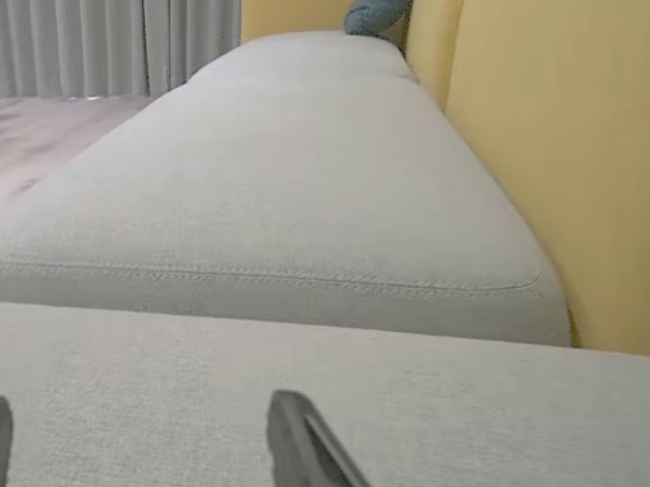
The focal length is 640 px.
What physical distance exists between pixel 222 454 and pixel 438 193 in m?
0.499

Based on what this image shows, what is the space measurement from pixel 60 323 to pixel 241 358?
0.375 ft

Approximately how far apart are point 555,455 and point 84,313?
256 mm

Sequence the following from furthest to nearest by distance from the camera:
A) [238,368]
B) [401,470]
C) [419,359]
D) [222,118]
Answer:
[222,118] > [419,359] > [238,368] > [401,470]

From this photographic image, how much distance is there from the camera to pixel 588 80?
0.686 m

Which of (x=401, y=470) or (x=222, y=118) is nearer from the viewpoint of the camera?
(x=401, y=470)

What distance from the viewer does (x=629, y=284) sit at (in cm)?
55.1

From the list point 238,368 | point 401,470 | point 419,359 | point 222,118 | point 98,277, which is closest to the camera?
point 401,470

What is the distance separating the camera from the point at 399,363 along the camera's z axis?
1.099ft

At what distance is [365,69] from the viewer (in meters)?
1.589

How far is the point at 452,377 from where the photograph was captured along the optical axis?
325mm

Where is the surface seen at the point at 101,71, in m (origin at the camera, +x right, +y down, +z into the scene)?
(-1.276, -1.015, 3.723)

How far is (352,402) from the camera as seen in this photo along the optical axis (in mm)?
289

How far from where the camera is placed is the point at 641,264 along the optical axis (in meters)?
0.540

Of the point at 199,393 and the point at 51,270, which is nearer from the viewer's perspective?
the point at 199,393

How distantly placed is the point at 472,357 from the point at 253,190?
342 mm

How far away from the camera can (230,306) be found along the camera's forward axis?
535 millimetres

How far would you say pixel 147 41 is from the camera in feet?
12.085

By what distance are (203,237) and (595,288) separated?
316 mm

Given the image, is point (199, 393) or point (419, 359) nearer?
point (199, 393)

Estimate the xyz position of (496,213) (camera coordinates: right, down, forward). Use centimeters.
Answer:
(15.4, -2.3, 68.4)

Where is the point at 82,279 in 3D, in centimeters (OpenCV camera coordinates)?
(-20.9, 2.7, 53.7)

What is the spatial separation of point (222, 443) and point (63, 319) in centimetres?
16.5
